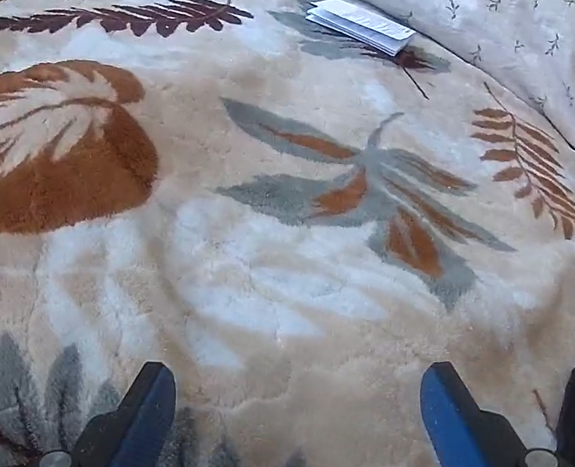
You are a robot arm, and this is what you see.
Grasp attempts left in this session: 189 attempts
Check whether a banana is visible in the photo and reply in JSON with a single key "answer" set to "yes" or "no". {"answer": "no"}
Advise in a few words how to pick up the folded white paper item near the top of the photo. Pinch it gently by the edge
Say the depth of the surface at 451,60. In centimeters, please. 38.4
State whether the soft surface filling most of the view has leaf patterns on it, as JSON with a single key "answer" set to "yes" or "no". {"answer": "yes"}
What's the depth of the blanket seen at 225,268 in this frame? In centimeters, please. 16.6
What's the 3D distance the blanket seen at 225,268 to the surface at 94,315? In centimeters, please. 5.1
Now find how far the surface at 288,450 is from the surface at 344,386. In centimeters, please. 2.6
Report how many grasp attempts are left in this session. 189 attempts
